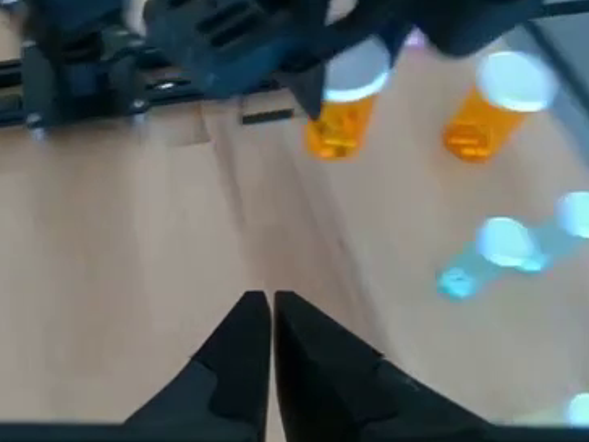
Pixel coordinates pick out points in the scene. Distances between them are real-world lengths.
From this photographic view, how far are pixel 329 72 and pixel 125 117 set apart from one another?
0.34 m

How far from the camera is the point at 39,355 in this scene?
40.9 cm

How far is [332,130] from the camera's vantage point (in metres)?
0.31

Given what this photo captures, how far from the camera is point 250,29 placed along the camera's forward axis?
0.20m

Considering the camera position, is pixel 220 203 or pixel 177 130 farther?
pixel 177 130

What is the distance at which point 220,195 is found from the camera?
0.52 m

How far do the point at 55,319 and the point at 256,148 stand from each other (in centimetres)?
26.7

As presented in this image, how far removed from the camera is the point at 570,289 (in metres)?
0.36

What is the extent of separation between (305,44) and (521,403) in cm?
23.8

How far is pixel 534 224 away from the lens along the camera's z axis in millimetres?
384

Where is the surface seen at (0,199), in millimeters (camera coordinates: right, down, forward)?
(-285, -21, 472)

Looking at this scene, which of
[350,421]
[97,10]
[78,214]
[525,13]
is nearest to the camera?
[350,421]

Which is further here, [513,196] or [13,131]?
[13,131]

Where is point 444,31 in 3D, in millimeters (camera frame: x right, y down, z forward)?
(53, -68, 200)

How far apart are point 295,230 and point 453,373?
0.23 m

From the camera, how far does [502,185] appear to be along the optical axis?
397 millimetres

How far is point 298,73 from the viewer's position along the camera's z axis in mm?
220

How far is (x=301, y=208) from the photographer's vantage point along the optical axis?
0.53 m

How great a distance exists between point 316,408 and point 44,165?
1.644ft

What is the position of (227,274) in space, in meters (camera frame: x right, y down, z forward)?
(-0.063, 0.049, 0.480)

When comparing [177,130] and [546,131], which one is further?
[177,130]

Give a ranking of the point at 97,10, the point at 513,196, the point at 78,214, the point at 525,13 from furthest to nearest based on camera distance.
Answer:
the point at 78,214 → the point at 97,10 → the point at 513,196 → the point at 525,13

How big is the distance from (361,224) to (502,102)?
115 mm
